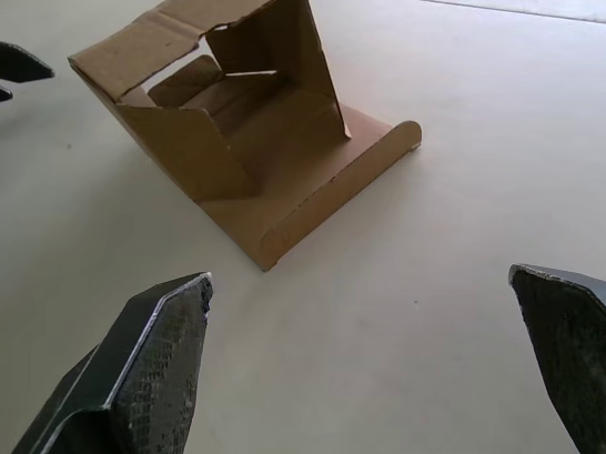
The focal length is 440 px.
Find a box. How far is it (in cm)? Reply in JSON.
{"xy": [241, 122], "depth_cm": 26.5}
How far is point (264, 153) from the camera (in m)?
0.242
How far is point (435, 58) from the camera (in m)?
0.253
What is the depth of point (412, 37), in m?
0.274
